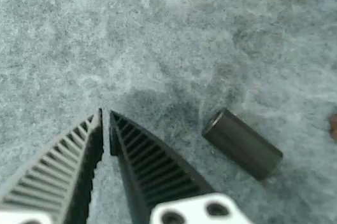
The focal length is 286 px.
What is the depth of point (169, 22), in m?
0.149
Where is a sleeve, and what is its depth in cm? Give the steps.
Location: (242, 144)
Endpoints: (231, 159), (254, 130)
Size in the image = sqrt((254 - 231)^2 + (159 - 130)^2) = 37 px
Actual size: about 1.6 cm
Depth = focal length * actual size / size in the image = 286 * 1.6 / 37 = 12.4 cm
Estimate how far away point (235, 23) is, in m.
0.146
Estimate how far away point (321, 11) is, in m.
0.144
